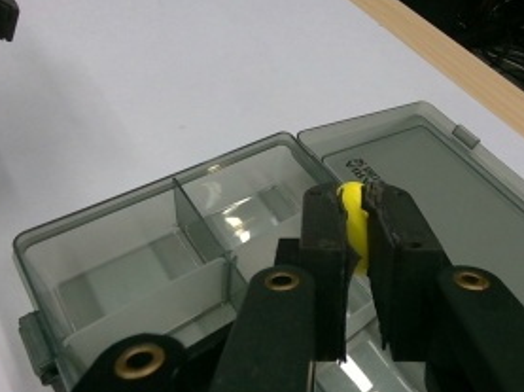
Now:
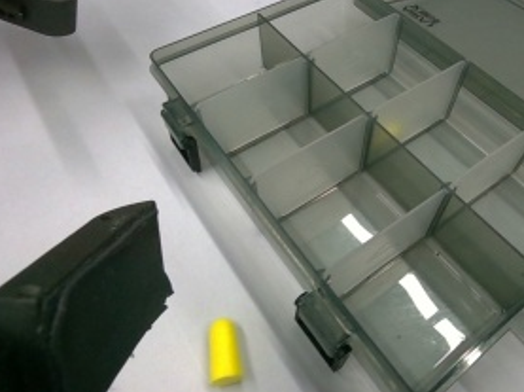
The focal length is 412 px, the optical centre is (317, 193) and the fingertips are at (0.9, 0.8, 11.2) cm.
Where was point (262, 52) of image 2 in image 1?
[176, 212]
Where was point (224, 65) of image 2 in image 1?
[129, 226]
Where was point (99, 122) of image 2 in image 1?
out of view
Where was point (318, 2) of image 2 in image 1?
[251, 157]
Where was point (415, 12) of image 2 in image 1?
[353, 164]
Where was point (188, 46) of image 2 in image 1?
[70, 222]
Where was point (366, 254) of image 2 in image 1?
out of view
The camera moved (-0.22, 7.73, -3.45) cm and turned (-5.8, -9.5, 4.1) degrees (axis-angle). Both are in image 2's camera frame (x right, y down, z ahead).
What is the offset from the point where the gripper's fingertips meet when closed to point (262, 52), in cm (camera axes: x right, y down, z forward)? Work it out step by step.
Same point in image 1: (176, 212)
Lens distortion: small
With the camera's turn undone = (176, 212) rotated by (5.8, 9.5, -4.1) degrees = (249, 178)
Shift in y = 178 - 52 = 126 px
Pixels from centre = 178 - 193 = -15 px
Depth = (focal length * move down - pixels from centre * move ahead) / shift = (412 * 7.73 - (-15) * (-3.45)) / 126 = (3184.76 - 51.75) / 126 = 3133.01 / 126 = 24.9 cm
Right of the camera = (x - centre x) * depth / focal length = (262 - 317) * 24.9 / 412 = -3.3 cm
Down from the camera = (y - centre y) * depth / focal length = (52 - 193) * 24.9 / 412 = -8.5 cm
Offset = (right, down, depth) - fingertips = (-3.3, -8.5, 24.9) - (0.9, 0.8, 11.2) = (-4.2, -9.3, 13.7) cm
Between the fingers? no
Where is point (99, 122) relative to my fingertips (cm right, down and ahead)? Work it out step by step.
Same point in image 1: out of view, so can't triangulate
Depth ~ 23.4 cm
Right of the camera = (x - centre x) * depth / focal length = (99 - 317) * 23.4 / 412 = -12.4 cm
Down from the camera = (y - centre y) * depth / focal length = (122 - 193) * 23.4 / 412 = -4.0 cm
Offset = (right, down, depth) - fingertips = (-12.4, -4.0, 23.4) - (0.9, 0.8, 11.2) = (-13.3, -4.8, 12.2) cm
Between the fingers? no
